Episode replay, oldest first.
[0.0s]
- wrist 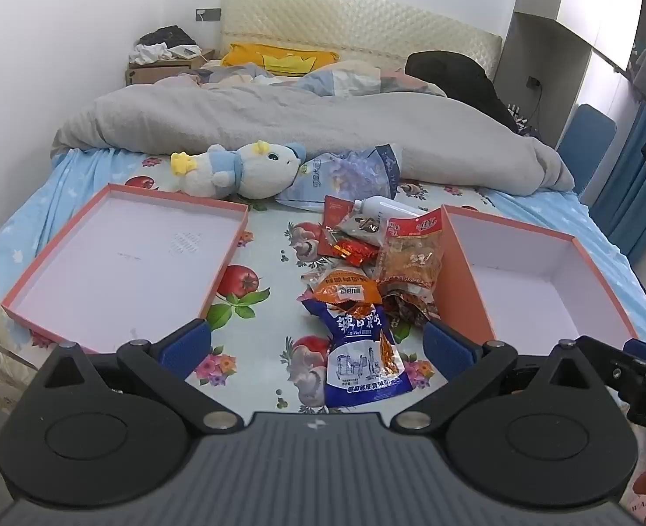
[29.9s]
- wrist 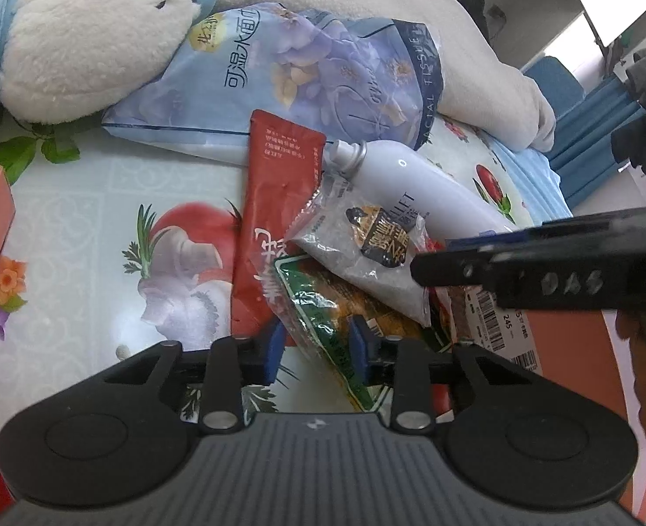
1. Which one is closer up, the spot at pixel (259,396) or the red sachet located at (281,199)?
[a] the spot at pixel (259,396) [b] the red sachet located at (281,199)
a
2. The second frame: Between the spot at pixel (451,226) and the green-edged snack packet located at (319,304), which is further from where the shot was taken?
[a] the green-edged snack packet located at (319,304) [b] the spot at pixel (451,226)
b
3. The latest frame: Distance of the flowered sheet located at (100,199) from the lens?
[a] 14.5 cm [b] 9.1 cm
a
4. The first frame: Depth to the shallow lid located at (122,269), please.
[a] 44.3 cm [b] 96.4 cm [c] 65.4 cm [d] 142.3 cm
a
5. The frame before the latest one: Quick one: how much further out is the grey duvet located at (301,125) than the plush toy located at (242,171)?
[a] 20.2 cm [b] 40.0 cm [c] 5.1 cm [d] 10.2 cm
a
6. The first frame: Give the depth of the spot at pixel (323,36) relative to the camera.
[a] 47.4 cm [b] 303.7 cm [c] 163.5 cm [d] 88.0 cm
c
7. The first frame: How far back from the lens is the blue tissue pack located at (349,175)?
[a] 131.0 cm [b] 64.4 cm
b
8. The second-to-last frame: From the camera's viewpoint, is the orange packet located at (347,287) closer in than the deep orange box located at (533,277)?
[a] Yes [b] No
a
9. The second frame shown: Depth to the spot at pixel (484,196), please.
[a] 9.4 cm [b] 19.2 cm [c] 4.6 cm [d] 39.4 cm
d
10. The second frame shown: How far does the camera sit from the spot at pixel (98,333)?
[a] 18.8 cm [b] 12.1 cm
b
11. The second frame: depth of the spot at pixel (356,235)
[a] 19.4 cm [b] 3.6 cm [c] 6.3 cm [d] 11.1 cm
a
